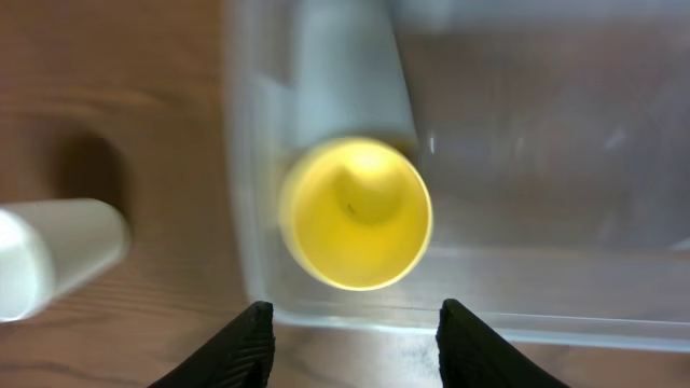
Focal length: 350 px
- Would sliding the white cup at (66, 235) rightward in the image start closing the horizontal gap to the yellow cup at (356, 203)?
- yes
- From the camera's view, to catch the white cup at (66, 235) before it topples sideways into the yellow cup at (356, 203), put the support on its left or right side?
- right
